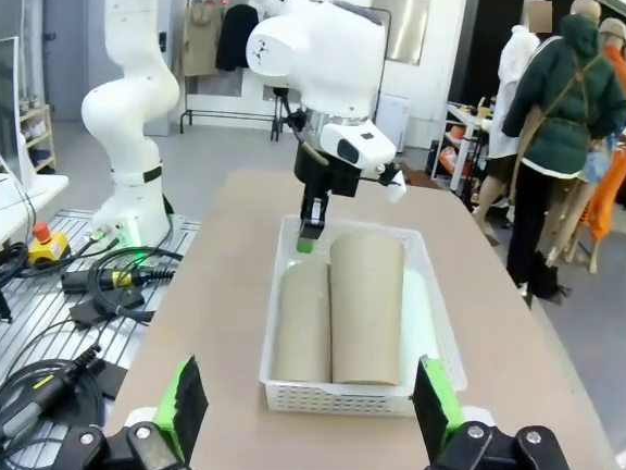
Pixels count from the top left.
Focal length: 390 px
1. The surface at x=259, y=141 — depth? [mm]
3687 mm
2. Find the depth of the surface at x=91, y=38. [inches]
127.8 in
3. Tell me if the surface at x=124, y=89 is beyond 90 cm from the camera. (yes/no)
no
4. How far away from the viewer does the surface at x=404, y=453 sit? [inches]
14.5 in
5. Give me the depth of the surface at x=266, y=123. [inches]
155.6 in
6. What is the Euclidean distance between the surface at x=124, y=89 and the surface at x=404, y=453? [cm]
74.7 cm
